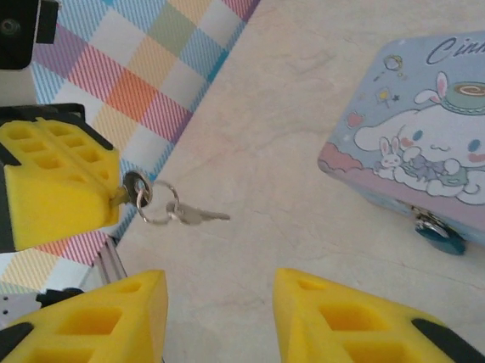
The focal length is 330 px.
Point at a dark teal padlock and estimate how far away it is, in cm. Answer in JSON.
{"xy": [438, 237], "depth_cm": 23.1}
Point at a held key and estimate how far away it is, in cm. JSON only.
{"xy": [128, 187], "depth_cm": 13.8}
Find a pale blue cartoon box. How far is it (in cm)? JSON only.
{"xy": [421, 151], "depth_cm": 22.0}
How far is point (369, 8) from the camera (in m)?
0.45
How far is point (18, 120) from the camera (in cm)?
16.5
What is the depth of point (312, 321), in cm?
6.4
